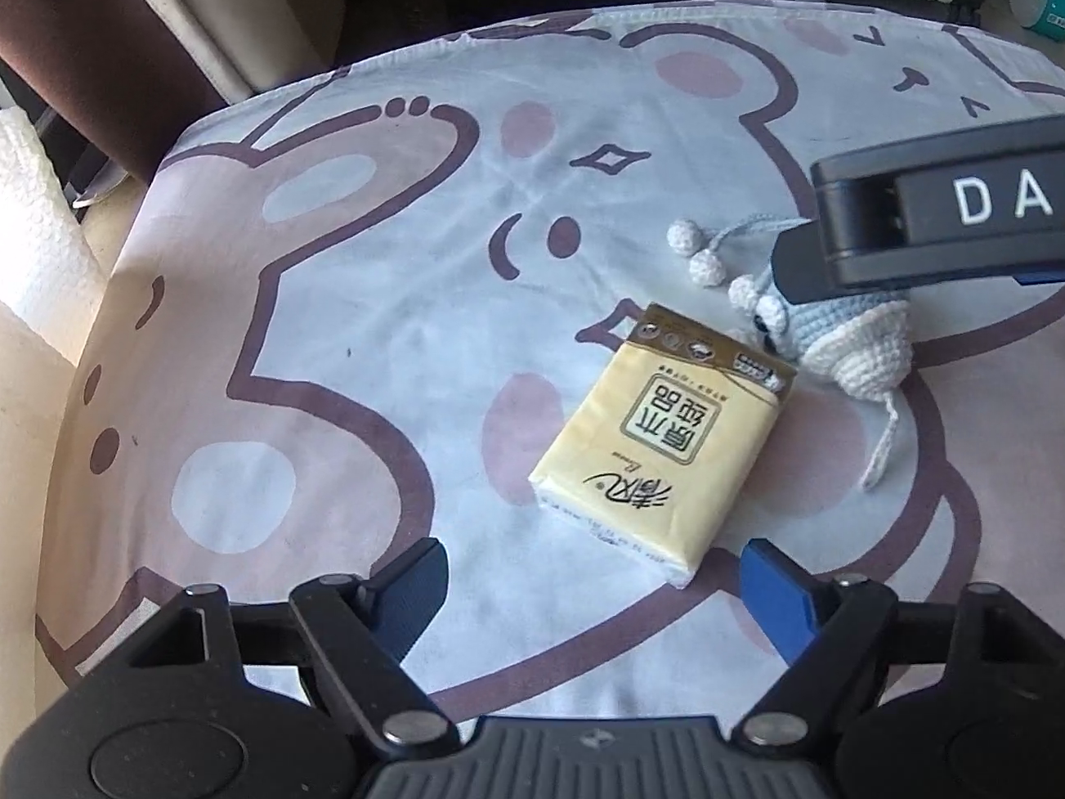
how far is it the yellow tissue pack seen at column 648, row 466 to the cartoon bear cloth seen at column 376, row 278
A: 8 centimetres B: 15 centimetres
B
How much is the width of the yellow tissue pack?
A: 5 centimetres B: 10 centimetres
A
Give me the range from the camera to the cartoon bear cloth.
A: 16 centimetres B: 25 centimetres
B
What is the longest measurement of the yellow tissue pack?
A: 7 centimetres B: 12 centimetres
A
